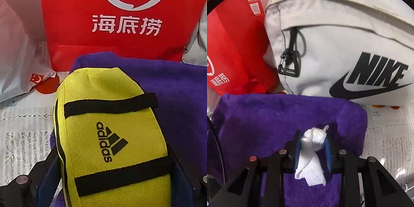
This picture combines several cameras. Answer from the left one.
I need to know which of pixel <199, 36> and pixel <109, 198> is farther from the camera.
pixel <199, 36>
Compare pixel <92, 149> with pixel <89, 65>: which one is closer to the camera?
pixel <92, 149>
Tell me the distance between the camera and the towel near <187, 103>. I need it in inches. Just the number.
10.1
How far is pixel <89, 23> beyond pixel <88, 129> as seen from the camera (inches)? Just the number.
4.3
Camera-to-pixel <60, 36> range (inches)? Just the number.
8.9
